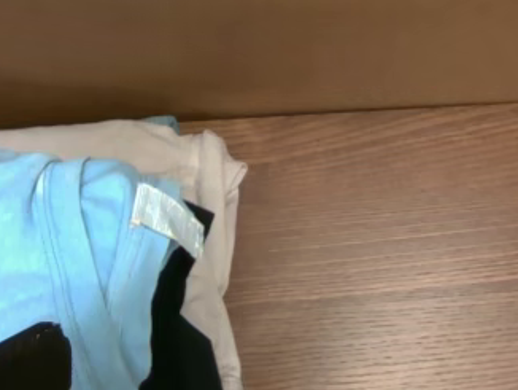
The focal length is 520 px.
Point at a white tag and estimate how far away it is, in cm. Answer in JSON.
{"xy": [162, 214], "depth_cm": 27.8}
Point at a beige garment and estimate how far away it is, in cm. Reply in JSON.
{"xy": [186, 158], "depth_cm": 38.4}
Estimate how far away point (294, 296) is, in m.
0.419
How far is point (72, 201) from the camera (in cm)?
26.1
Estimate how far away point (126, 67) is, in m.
0.377
